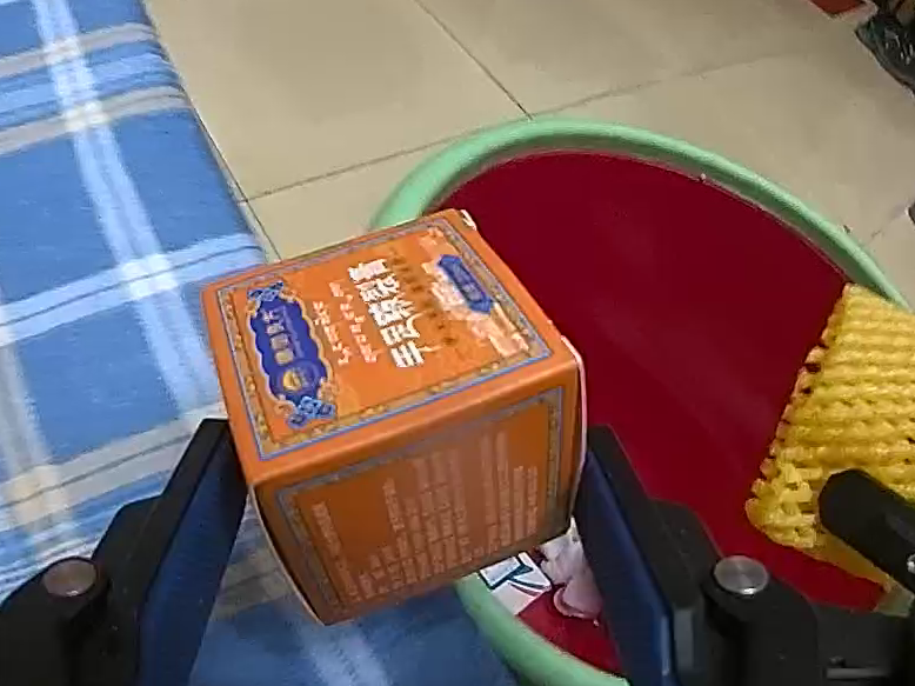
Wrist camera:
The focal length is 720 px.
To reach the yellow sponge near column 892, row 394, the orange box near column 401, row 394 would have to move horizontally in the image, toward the right.
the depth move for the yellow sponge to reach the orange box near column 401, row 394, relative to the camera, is closer
